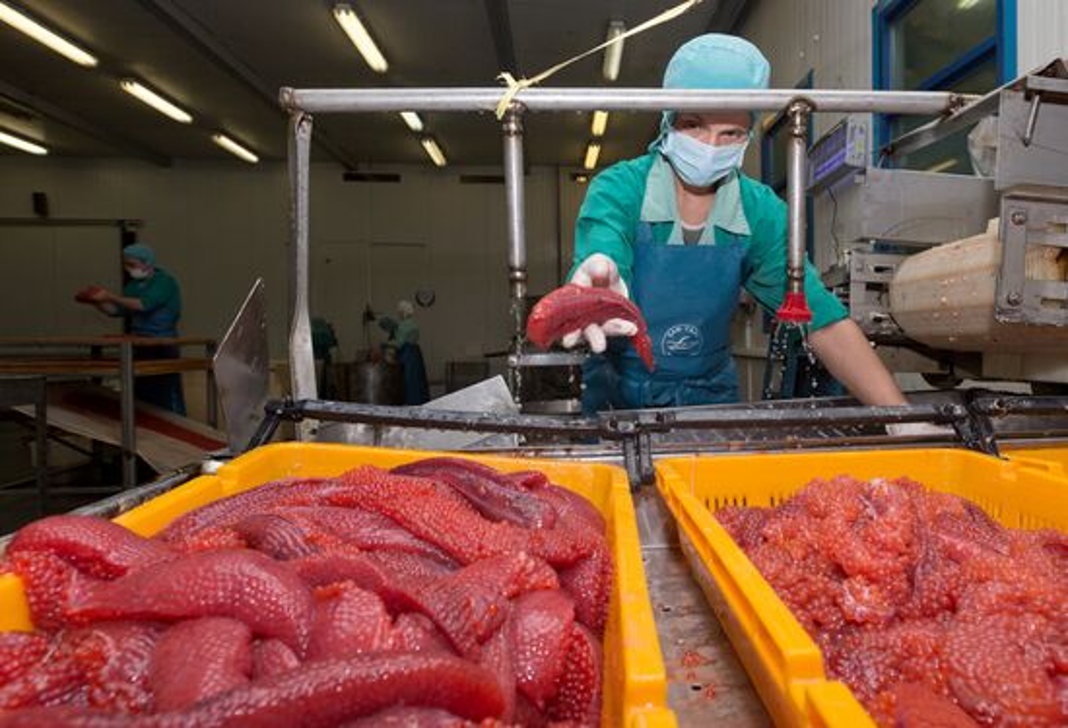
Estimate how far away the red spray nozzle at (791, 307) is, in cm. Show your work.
Edges: (776, 314), (811, 314)
Actual size ~ 10.0 cm
Size in pixels = 811 - 776 = 35 px
Focal length ~ 620 px
Depth = focal length * actual size / size in pixels = 620 * 10.0 / 35 = 177.1 cm
